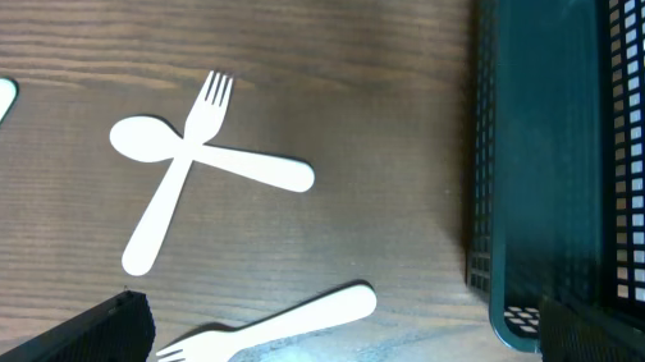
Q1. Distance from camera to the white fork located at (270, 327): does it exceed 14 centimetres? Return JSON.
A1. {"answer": true}

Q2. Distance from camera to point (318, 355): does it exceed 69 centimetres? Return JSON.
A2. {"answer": false}

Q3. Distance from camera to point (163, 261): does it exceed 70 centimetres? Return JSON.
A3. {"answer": false}

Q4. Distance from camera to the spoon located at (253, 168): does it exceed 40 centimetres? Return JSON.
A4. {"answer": false}

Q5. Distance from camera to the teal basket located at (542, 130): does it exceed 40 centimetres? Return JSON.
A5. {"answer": false}

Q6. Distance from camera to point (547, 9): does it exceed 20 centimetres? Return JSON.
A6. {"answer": true}

